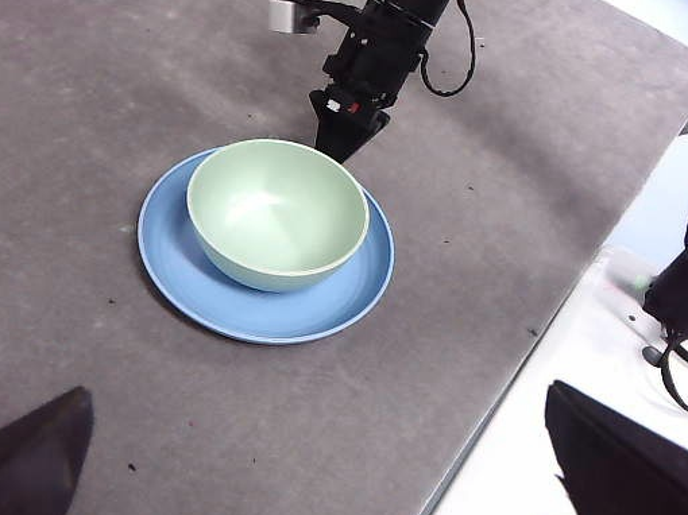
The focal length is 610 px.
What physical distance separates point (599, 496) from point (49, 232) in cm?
45.2

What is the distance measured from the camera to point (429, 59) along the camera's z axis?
0.73 m

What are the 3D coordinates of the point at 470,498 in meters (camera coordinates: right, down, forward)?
(0.083, 0.159, 0.411)

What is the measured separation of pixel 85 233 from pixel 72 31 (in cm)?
27.0

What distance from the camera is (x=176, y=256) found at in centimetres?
46.7

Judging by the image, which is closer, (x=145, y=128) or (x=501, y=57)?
(x=145, y=128)

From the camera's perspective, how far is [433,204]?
1.897 ft

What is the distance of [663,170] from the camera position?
690mm

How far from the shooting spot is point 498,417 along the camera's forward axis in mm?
453

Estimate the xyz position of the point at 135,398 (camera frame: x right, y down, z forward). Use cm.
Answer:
(-13.7, 9.3, 39.9)

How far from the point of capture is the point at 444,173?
0.61 m

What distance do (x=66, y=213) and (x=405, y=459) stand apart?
0.32 m

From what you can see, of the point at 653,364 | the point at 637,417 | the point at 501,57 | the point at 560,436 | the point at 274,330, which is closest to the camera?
the point at 560,436

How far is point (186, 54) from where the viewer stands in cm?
63.6

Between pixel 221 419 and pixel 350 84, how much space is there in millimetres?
289

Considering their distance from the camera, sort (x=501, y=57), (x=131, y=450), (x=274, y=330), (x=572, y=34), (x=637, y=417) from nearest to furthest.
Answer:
(x=131, y=450) < (x=274, y=330) < (x=637, y=417) < (x=501, y=57) < (x=572, y=34)

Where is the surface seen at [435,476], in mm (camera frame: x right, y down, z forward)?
(61, 146, 413)

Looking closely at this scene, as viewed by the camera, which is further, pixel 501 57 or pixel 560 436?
pixel 501 57

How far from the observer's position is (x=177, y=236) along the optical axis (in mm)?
479

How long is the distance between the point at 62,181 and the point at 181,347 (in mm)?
185

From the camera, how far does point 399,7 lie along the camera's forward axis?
1.529 feet

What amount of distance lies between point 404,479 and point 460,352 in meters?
0.12

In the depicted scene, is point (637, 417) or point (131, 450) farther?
point (637, 417)
